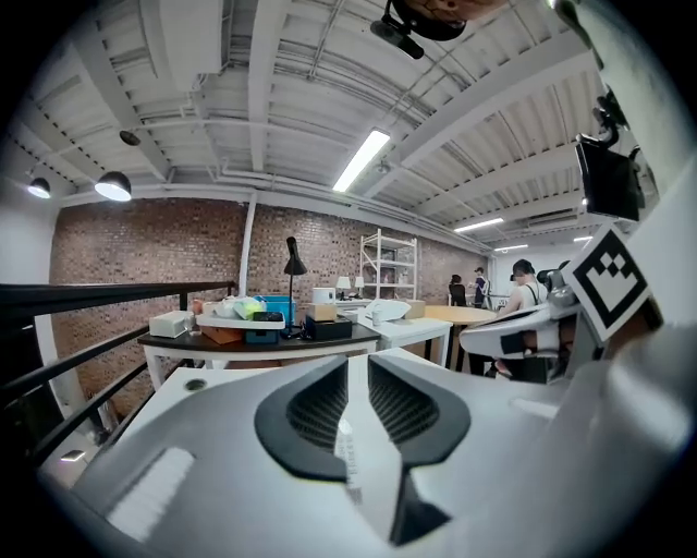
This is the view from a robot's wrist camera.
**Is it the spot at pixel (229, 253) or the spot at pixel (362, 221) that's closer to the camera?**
The spot at pixel (229, 253) is the nearer one.

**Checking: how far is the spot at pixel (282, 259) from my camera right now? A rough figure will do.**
2.6 m, roughly.

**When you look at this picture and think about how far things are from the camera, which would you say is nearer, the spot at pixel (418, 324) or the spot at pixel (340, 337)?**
The spot at pixel (340, 337) is in front.

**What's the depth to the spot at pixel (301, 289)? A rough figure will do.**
The camera is 2.7 m from the spot at pixel (301, 289).

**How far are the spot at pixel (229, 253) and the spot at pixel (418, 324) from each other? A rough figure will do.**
Roughly 2.8 m.

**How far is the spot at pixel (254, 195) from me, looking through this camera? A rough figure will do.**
About 2.3 m.

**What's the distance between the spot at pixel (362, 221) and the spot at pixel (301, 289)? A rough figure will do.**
Roughly 1.8 m.

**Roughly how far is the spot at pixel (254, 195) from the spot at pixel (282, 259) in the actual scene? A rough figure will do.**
Roughly 1.2 m in a straight line.

